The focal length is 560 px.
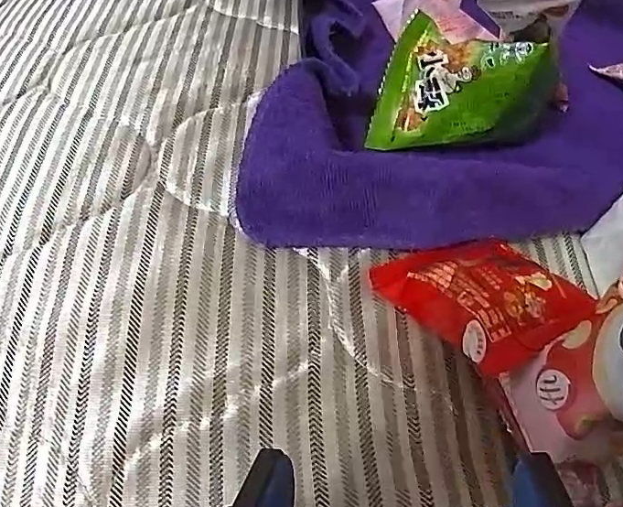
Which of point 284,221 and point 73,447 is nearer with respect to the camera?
point 73,447

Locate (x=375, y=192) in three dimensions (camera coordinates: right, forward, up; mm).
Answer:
(22, 196, 21)

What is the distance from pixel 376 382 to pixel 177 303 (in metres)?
0.076

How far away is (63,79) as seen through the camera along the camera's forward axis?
0.901ft

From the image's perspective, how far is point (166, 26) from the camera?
30.5 cm

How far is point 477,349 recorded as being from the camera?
0.156 metres

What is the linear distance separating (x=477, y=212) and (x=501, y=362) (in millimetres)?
67

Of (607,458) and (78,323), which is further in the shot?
(78,323)

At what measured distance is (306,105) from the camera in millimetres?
203

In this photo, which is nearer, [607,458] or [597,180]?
[607,458]

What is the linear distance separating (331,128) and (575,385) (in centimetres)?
12.6

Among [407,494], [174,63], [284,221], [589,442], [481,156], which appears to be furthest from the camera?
[174,63]

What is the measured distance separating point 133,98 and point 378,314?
0.166 m

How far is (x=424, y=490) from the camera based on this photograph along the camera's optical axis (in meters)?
0.159

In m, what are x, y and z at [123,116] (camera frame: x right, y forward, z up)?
(-0.092, 0.258, 0.067)

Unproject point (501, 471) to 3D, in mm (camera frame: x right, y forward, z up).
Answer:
(61, 165, -70)

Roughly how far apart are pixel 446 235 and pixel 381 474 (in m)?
0.090

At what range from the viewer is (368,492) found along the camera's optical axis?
15.9cm

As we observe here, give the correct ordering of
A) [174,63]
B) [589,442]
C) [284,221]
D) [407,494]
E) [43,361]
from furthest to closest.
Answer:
1. [174,63]
2. [284,221]
3. [43,361]
4. [407,494]
5. [589,442]

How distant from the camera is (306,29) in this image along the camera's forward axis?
0.249 meters

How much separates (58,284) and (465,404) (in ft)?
0.510

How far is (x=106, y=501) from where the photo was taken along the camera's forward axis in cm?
15.3

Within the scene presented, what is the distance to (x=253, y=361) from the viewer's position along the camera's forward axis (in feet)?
0.606
